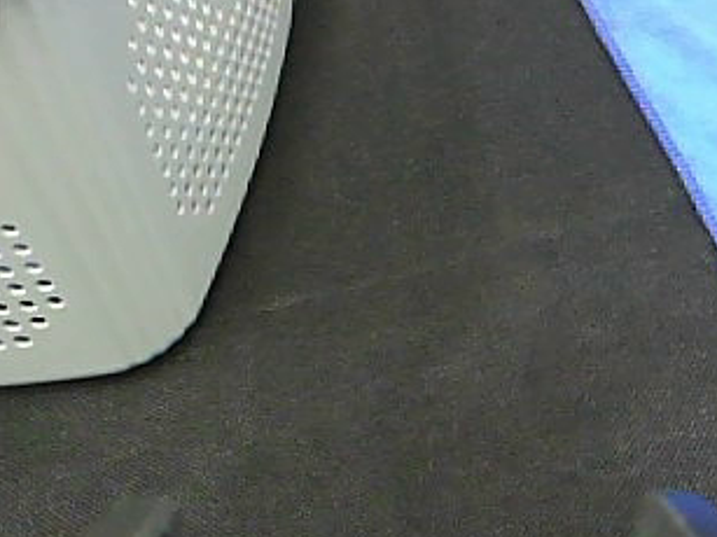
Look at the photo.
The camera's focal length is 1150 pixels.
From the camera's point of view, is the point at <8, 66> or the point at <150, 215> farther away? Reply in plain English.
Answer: In terms of distance to the camera, between the point at <150, 215> and the point at <8, 66> the larger belongs to the point at <150, 215>.
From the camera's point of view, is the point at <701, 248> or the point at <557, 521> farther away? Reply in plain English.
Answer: In terms of distance to the camera, between the point at <557, 521> and the point at <701, 248> the larger belongs to the point at <701, 248>.
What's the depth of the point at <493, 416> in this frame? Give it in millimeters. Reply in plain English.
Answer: The z-distance from the camera to the point at <493, 416> is 420 mm.
